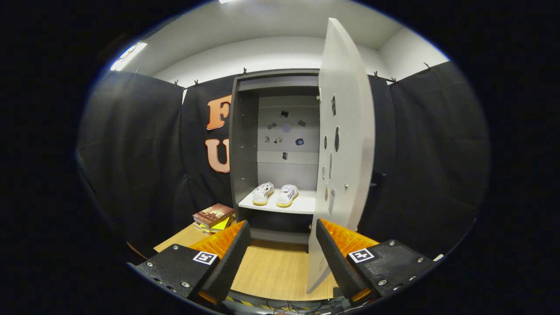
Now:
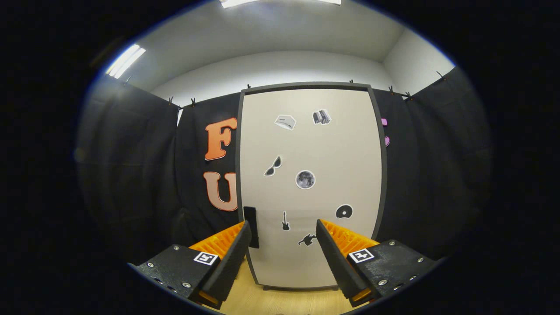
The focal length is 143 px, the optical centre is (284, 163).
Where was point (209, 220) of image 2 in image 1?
[208, 183]
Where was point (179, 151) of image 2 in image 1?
[183, 124]
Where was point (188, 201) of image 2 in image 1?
[190, 168]
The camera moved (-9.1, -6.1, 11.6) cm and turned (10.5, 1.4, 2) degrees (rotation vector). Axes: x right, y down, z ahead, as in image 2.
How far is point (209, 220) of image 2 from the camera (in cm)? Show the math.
Match in image 1: (208, 183)
Lens distortion: too large to triangulate
Estimated depth ≈ 84.9 cm
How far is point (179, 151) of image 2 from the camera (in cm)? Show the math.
Match in image 1: (183, 124)
Lens distortion: too large to triangulate
Estimated depth ≈ 85.6 cm
